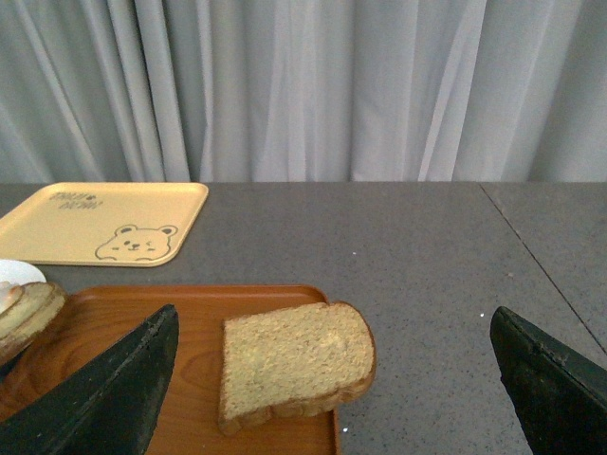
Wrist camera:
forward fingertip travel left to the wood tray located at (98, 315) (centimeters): 24.6
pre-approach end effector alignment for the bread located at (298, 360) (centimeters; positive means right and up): (-1.4, -20.5)
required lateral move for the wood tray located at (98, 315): left
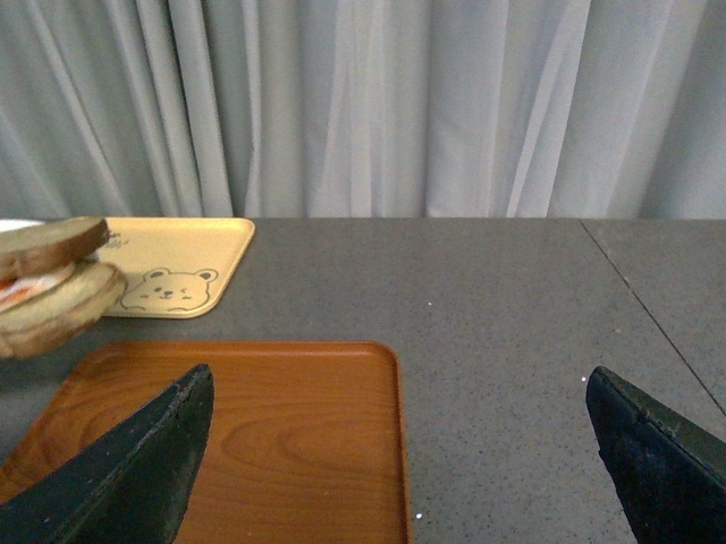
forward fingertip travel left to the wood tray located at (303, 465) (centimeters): 15.1
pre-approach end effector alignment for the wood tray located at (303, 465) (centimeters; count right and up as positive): (-5.5, -22.9)
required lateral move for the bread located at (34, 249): left
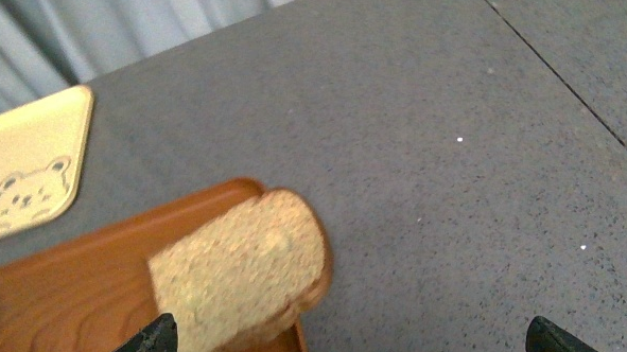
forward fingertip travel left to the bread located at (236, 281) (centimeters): 17.4
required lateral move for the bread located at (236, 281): left
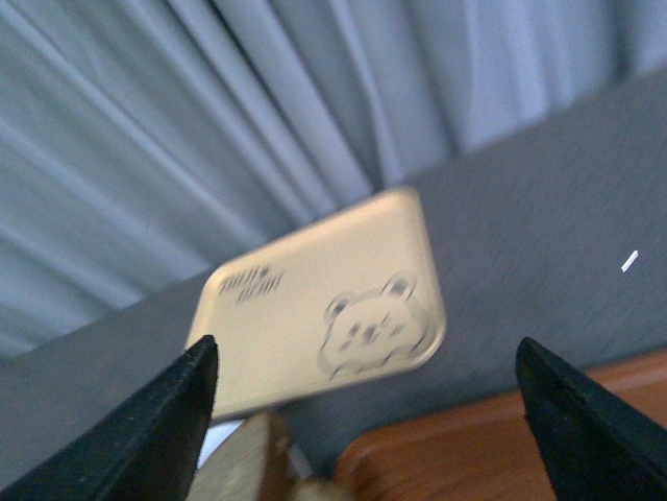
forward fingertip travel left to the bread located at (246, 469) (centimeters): 8.6
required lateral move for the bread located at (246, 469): left
